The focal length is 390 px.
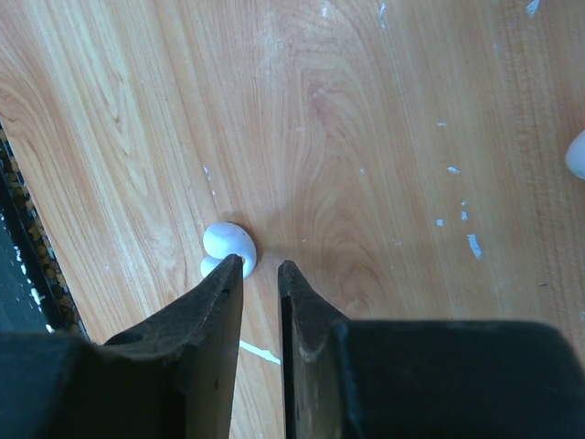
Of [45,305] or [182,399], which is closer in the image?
[182,399]

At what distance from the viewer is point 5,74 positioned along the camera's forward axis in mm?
188

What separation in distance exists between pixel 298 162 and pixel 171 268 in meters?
0.085

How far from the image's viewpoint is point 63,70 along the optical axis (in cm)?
17.4

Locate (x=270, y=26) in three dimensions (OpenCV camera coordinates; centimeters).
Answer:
(-0.8, -6.6, 13.4)

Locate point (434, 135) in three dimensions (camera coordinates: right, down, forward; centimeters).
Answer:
(4.5, -2.7, 12.6)

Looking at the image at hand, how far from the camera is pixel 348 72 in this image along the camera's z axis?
13.0 cm

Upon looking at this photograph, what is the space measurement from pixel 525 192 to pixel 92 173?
0.180m

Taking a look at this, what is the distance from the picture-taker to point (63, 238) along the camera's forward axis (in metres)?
0.208

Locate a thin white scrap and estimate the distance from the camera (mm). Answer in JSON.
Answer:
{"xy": [260, 351], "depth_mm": 180}

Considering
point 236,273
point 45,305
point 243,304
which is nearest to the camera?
point 236,273

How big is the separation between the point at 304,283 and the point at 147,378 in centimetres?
7.0

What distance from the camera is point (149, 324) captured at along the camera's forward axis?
0.085 meters

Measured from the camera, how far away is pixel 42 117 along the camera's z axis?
7.38 inches

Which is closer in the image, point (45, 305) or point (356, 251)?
point (356, 251)

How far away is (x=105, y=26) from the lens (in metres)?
0.158

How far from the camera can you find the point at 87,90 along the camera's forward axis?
172 mm

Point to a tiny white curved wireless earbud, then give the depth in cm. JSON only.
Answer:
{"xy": [228, 244], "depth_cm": 15.8}

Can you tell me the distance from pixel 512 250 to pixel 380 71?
7.1 centimetres
